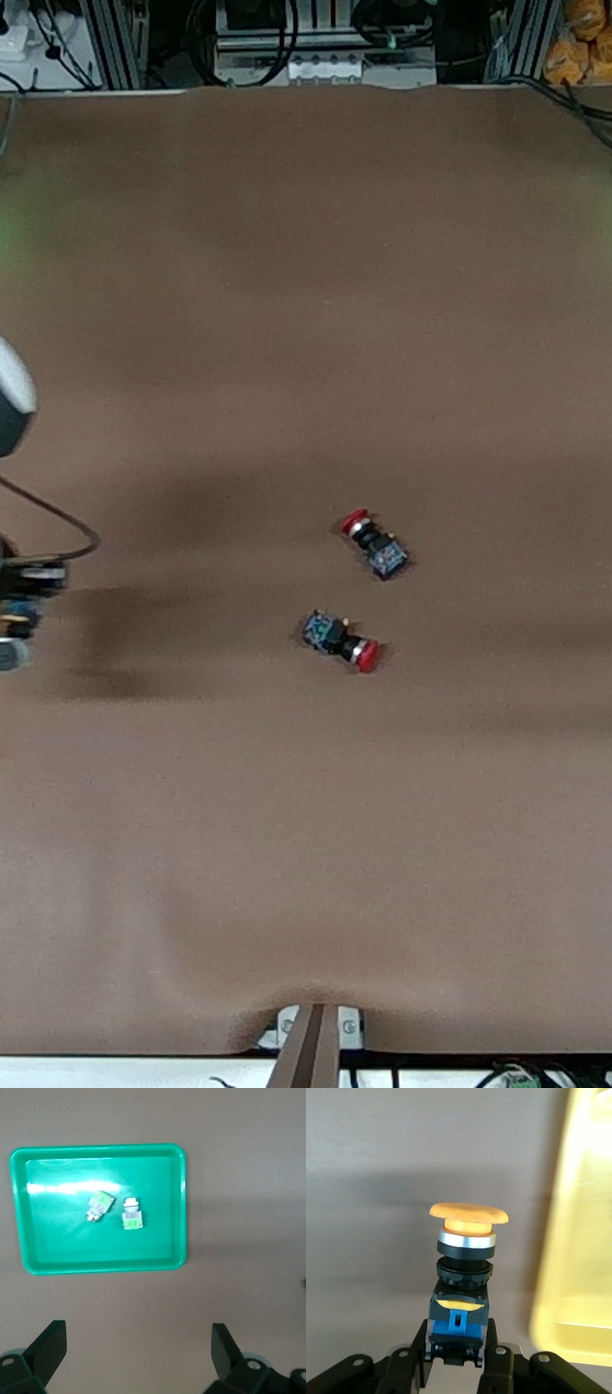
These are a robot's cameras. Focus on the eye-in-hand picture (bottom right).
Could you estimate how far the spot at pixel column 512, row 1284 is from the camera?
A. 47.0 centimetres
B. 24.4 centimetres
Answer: B. 24.4 centimetres
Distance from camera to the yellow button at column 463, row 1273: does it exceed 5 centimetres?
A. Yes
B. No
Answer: A. Yes
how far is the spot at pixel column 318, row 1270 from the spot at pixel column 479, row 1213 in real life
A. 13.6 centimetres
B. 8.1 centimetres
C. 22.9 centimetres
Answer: C. 22.9 centimetres
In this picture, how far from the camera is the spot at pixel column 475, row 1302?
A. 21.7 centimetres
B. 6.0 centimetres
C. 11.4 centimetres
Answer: C. 11.4 centimetres
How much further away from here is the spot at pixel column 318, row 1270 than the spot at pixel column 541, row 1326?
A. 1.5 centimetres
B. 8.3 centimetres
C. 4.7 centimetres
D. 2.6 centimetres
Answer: C. 4.7 centimetres
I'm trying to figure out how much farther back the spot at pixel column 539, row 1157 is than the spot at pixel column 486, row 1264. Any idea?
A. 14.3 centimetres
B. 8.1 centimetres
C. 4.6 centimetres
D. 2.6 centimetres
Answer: B. 8.1 centimetres
